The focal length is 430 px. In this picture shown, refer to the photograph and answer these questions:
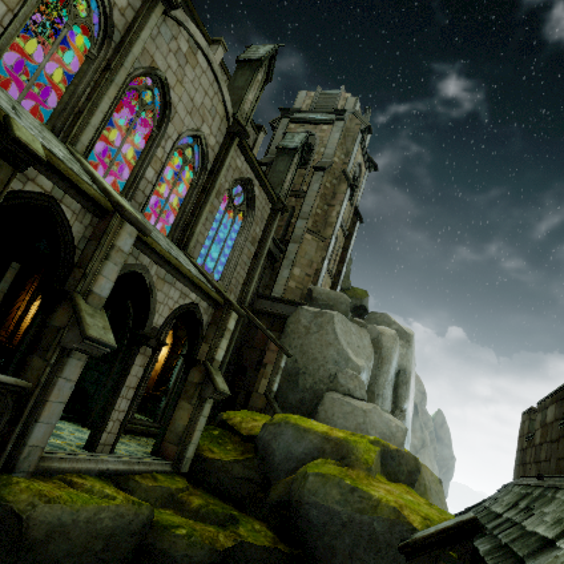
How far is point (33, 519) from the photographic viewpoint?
738 cm

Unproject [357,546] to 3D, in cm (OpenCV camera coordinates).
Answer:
(186, 654, 1050)

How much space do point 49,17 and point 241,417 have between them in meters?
23.4

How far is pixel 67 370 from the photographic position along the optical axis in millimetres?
8677

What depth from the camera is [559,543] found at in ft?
14.9

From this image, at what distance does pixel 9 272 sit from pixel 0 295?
607mm

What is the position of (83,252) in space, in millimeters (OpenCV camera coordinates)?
(-4409, -661, 9531)

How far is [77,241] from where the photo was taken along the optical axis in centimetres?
942

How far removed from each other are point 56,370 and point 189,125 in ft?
36.0

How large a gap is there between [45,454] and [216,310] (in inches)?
276

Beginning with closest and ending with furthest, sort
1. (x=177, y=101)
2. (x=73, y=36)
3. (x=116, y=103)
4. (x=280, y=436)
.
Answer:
(x=116, y=103) < (x=280, y=436) < (x=177, y=101) < (x=73, y=36)

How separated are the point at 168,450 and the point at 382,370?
591 inches

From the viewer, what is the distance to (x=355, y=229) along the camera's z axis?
31262mm

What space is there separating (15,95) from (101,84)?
1482 centimetres

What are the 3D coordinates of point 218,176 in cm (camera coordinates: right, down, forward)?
(-263, -441, 1782)

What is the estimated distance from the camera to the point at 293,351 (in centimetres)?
2199

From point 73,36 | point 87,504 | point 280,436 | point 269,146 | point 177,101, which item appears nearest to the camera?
point 87,504

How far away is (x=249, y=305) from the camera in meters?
24.1

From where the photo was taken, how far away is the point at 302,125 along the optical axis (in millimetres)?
30091

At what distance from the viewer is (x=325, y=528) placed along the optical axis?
1111 centimetres

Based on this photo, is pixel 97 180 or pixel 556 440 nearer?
pixel 556 440

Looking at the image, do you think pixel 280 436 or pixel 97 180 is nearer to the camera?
pixel 97 180

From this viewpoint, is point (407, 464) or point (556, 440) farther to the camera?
point (407, 464)
